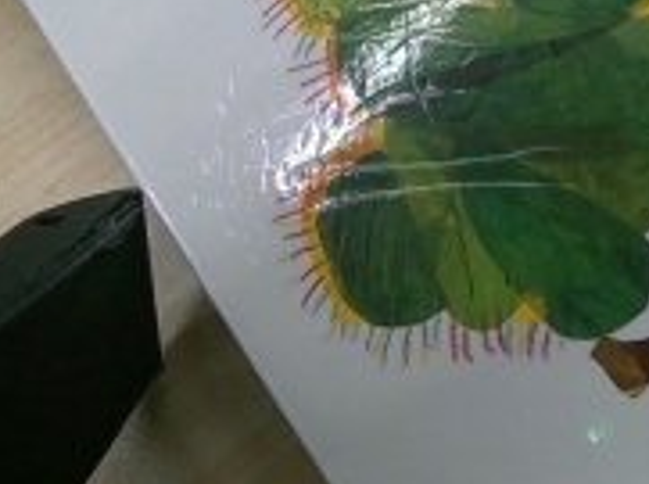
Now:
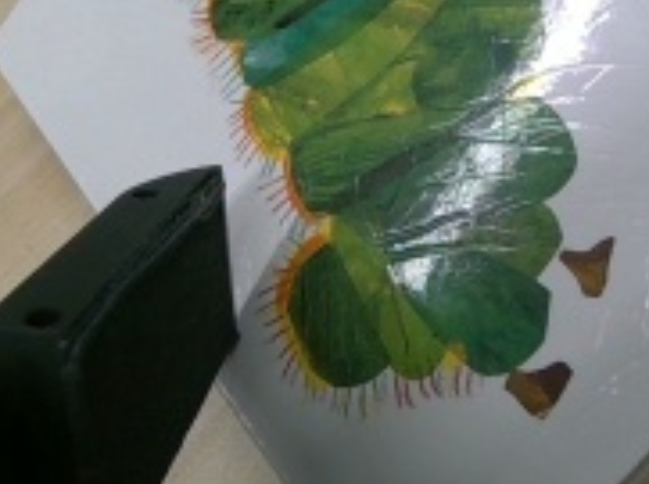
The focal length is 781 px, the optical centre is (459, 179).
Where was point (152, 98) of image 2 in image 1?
out of view
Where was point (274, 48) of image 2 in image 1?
out of view
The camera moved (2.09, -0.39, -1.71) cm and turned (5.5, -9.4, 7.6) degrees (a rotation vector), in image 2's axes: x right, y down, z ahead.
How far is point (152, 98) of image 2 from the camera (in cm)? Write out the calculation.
Same point in image 1: out of view, so can't triangulate
Depth ≈ 11.2 cm
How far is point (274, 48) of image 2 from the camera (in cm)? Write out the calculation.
Same point in image 1: out of view, so can't triangulate
Depth ≈ 10.2 cm
